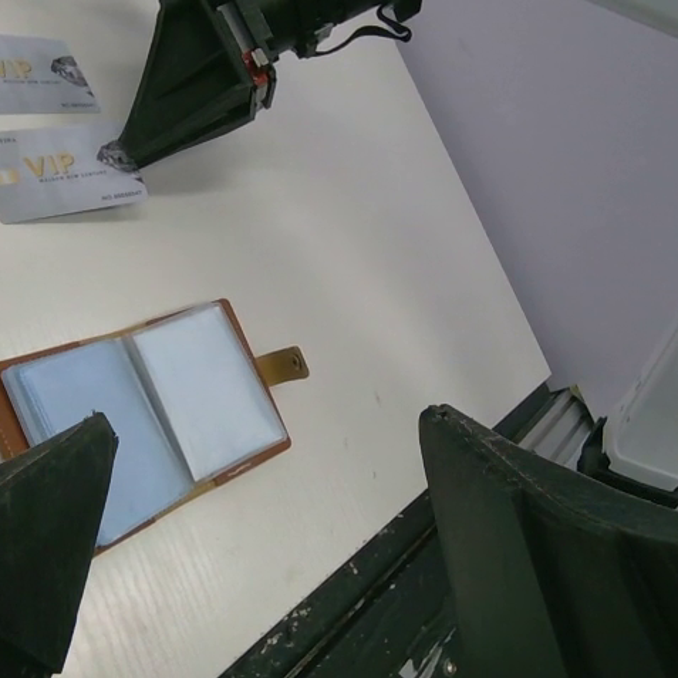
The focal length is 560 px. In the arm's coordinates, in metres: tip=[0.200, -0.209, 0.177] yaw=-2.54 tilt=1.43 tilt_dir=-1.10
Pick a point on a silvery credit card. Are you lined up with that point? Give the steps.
Silvery credit card: at (7, 74)
Where the gripper would land if it went straight down: (43, 518)
Error right in the picture ≈ -0.075 m
Error up in the picture ≈ 0.247 m
Picture right, in the arm's axes = (cos(yaw), sin(yaw)) = (cos(-2.54), sin(-2.54)) = (-0.824, -0.566)
Picture up, in the arm's axes = (-sin(yaw), cos(yaw)) = (0.566, -0.824)
Move = error right * picture right + error up * picture up = -0.075 * (-0.824, -0.566) + 0.247 * (0.566, -0.824) = (0.202, -0.161) m
Goal = tip + move = (0.200, -0.209) + (0.202, -0.161) = (0.402, -0.370) m
Length of the move = sqrt(0.202^2 + (-0.161)^2) = 0.258 m
Lined up (within 0.02 m)? 0.258 >= 0.02, so no
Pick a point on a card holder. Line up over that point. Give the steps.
Card holder: at (178, 383)
Where the gripper would land if it went straight down: (43, 518)
Error right in the picture ≈ 0.054 m
Error up in the picture ≈ 0.081 m
Picture right, in the arm's axes = (cos(yaw), sin(yaw)) = (cos(-2.54), sin(-2.54)) = (-0.824, -0.566)
Picture up, in the arm's axes = (-sin(yaw), cos(yaw)) = (0.566, -0.824)
Move = error right * picture right + error up * picture up = 0.054 * (-0.824, -0.566) + 0.081 * (0.566, -0.824) = (0.001, -0.097) m
Goal = tip + move = (0.200, -0.209) + (0.001, -0.097) = (0.201, -0.306) m
Length of the move = sqrt(0.001^2 + (-0.097)^2) = 0.097 m
Lined up before the move (within 0.02 m)? 0.097 >= 0.02, so no
